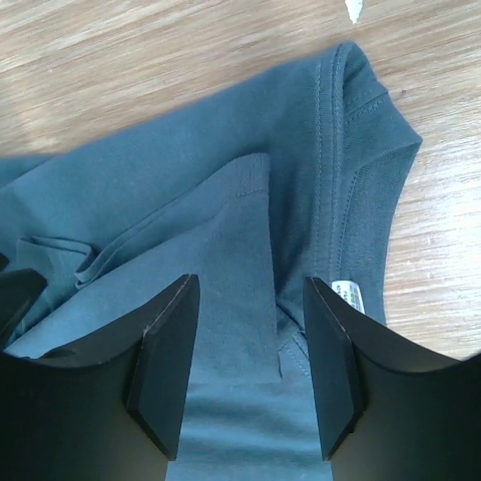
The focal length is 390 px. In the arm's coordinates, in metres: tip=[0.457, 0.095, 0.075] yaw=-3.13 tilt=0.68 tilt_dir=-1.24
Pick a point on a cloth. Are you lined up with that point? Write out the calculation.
Cloth: pixel (262, 187)
Where the gripper would land if lowered vertically: (260, 272)
Gap right in the picture ≈ -0.002 m
Gap up in the picture ≈ 0.035 m
Picture right, in the arm's axes = (cos(yaw), sin(yaw)) = (cos(-3.13), sin(-3.13)) = (-1.000, -0.012)
Picture up, in the arm's axes = (-sin(yaw), cos(yaw)) = (0.012, -1.000)
Move = gap right × picture right + gap up × picture up = -0.002 × (-1.000, -0.012) + 0.035 × (0.012, -1.000) = (0.002, -0.035) m
New position = tip + move = (0.457, 0.095) + (0.002, -0.035) = (0.459, 0.060) m
Length of the move = √(0.002² + (-0.035)²) = 0.035 m
Lined up (within 0.02 m)? 0.035 ≥ 0.02, so no
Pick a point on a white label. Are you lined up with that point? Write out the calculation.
White label: pixel (349, 291)
Where the gripper would land if lowered vertically: (260, 272)
Gap right in the picture ≈ 0.038 m
Gap up in the picture ≈ -0.016 m
Picture right, in the arm's axes = (cos(yaw), sin(yaw)) = (cos(-3.13), sin(-3.13)) = (-1.000, -0.012)
Picture up, in the arm's axes = (-sin(yaw), cos(yaw)) = (0.012, -1.000)
Move = gap right × picture right + gap up × picture up = 0.038 × (-1.000, -0.012) + (-0.016) × (0.012, -1.000) = (-0.038, 0.016) m
New position = tip + move = (0.457, 0.095) + (-0.038, 0.016) = (0.419, 0.111) m
Length of the move = √((-0.038)² + 0.016²) = 0.041 m
Lined up (within 0.02 m)? 0.041 ≥ 0.02, so no
